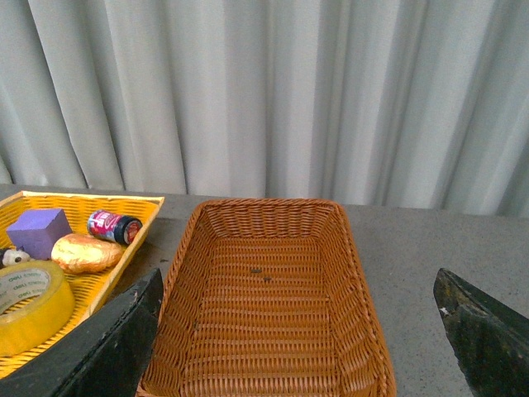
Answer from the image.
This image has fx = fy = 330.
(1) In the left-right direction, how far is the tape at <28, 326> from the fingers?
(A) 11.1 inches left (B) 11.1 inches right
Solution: A
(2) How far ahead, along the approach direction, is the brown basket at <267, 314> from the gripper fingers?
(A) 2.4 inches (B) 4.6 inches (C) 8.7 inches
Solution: C
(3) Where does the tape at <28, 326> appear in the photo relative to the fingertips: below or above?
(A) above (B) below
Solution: B
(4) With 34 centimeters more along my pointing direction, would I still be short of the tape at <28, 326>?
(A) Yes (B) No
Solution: B
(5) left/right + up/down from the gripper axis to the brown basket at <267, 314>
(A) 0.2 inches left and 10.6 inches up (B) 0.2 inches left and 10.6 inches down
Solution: B
